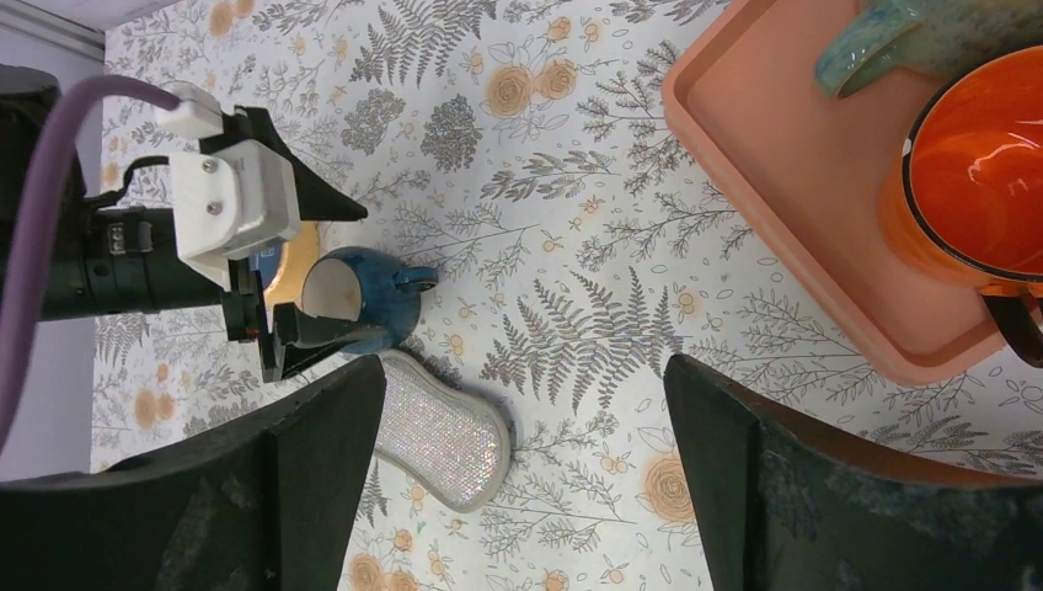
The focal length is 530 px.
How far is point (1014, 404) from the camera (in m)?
0.274
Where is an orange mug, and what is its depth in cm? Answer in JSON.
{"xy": [961, 202], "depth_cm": 27.1}
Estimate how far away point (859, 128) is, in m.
0.295
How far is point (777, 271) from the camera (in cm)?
32.5
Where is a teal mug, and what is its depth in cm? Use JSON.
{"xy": [940, 37], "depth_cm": 23.0}
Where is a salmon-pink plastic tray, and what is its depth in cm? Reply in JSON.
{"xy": [798, 150], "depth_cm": 30.8}
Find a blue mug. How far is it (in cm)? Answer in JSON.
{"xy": [363, 288], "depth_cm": 39.5}
